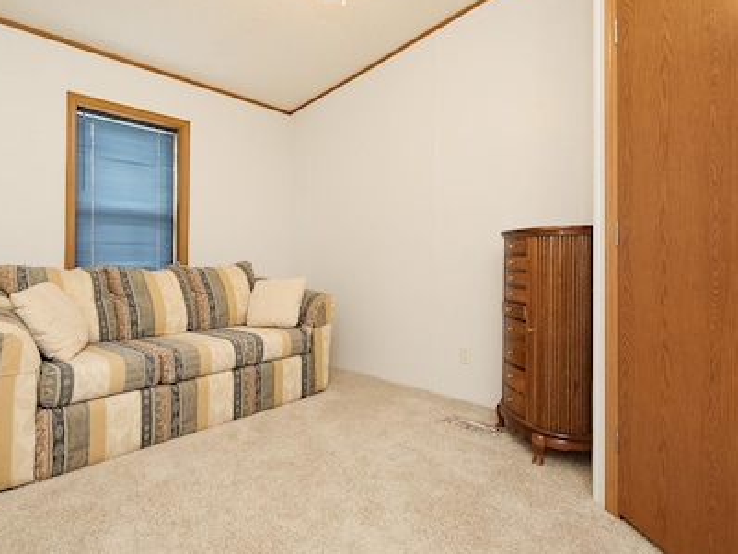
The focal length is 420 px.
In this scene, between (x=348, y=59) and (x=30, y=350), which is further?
(x=348, y=59)

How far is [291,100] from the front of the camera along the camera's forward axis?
152 inches

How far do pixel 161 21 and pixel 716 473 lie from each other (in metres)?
3.33

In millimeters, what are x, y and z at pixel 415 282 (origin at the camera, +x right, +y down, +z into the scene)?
(277, 26, 3171)

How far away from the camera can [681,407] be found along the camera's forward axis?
143 centimetres

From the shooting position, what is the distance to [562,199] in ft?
8.13

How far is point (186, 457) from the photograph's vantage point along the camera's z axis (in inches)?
74.3

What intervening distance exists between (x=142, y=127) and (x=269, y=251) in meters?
1.57

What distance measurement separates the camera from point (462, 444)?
87.9 inches

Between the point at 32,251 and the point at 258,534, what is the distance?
2.35 meters

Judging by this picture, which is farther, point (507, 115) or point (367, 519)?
point (507, 115)

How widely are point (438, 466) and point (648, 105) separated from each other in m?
1.59

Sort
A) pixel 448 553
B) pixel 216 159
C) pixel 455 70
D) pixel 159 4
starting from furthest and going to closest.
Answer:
pixel 216 159 > pixel 455 70 > pixel 159 4 > pixel 448 553

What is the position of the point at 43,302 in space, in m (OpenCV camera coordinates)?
(-1.57, 0.12, 1.74)

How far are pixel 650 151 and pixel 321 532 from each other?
165 centimetres

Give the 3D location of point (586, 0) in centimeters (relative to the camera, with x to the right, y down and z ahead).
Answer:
(108, -146, 234)

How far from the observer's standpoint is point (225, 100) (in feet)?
11.6

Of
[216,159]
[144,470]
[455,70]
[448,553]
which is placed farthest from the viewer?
[216,159]

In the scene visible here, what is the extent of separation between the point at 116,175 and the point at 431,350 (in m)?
2.71

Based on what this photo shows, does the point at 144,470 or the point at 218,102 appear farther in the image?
the point at 218,102

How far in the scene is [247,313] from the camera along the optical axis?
119 inches

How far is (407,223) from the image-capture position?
3195mm

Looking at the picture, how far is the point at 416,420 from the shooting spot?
99.4 inches
